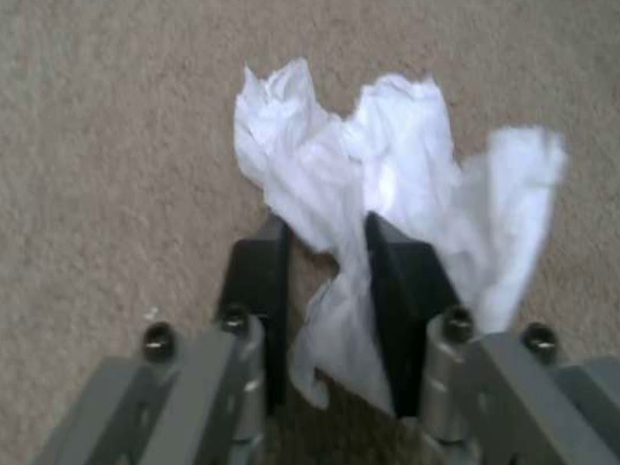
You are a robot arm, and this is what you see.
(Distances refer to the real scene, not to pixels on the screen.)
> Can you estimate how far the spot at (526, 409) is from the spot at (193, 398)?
2.2 in.
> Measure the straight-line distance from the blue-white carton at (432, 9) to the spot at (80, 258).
There isn't a blue-white carton in this view.
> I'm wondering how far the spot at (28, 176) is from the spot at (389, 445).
5.7 in.
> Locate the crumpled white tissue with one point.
(387, 165)
